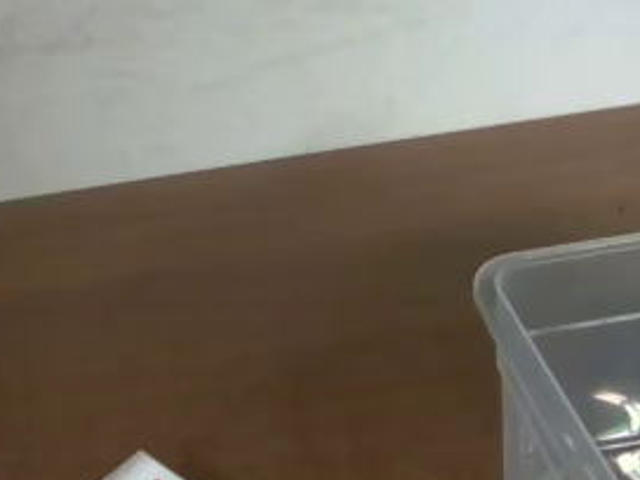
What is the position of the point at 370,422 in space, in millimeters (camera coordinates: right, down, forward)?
(22, 84, 350)

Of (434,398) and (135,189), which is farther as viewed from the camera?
(135,189)

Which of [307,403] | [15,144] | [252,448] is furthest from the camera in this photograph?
[15,144]

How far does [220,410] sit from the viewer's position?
36.6 centimetres

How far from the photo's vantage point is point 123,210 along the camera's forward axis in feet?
1.86

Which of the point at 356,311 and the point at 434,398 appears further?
the point at 356,311

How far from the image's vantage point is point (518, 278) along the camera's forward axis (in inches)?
10.63

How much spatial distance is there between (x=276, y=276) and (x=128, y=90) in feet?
0.71

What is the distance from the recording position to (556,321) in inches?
11.08

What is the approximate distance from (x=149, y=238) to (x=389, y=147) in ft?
0.69

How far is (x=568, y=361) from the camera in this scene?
29.1 centimetres

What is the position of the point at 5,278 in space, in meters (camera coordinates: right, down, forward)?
(-0.209, 0.026, 0.495)

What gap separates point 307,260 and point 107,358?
0.14 m

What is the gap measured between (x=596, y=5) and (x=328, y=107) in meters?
0.22

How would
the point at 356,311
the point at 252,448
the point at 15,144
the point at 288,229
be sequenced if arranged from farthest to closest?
the point at 15,144
the point at 288,229
the point at 356,311
the point at 252,448

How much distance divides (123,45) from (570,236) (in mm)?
344

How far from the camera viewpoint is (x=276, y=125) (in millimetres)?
613

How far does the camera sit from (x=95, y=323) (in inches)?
17.37

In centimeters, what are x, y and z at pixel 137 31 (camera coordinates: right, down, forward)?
(-13.6, -15.4, 56.3)

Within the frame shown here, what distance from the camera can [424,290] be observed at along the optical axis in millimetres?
440

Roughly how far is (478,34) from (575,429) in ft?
1.49

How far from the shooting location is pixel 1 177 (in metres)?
0.60

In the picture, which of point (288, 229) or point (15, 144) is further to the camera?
point (15, 144)
